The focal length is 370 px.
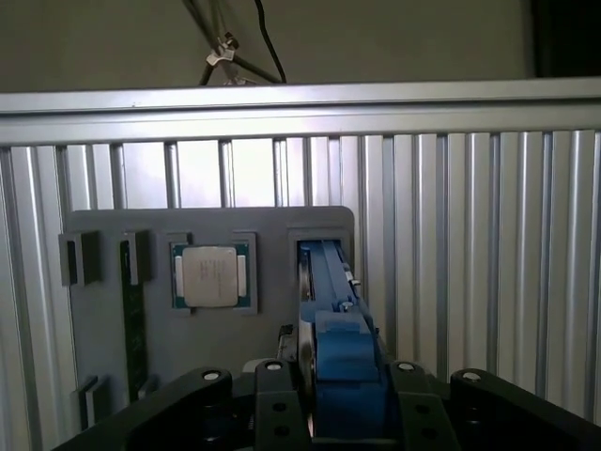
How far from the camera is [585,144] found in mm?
278

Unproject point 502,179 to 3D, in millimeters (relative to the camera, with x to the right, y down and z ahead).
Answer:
(153, -38, 279)

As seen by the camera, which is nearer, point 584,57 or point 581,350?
point 581,350

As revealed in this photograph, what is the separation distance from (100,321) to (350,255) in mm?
186

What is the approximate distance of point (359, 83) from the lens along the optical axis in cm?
26.3

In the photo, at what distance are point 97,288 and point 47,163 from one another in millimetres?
99

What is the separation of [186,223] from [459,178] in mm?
204

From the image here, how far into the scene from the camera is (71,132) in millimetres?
267

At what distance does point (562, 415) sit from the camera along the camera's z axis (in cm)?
9.1

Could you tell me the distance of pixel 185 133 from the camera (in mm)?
269

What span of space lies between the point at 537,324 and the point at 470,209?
104mm

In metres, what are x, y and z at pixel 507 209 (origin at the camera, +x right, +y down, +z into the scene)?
(0.157, -0.016, 0.280)

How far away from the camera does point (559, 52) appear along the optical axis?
1.011 meters

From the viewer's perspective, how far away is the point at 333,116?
272 mm

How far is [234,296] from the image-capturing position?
0.264m

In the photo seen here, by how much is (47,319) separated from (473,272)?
32.1cm

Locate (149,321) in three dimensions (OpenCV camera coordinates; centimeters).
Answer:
(-10.9, 6.6, 27.0)

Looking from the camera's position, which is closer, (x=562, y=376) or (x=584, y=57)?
(x=562, y=376)

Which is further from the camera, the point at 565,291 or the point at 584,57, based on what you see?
the point at 584,57

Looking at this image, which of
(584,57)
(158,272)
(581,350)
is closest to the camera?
(158,272)

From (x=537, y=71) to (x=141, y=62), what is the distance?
3.735 ft

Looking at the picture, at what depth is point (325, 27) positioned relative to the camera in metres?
1.060

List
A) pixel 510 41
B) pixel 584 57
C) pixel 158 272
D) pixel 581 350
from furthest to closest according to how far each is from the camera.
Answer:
pixel 510 41, pixel 584 57, pixel 581 350, pixel 158 272
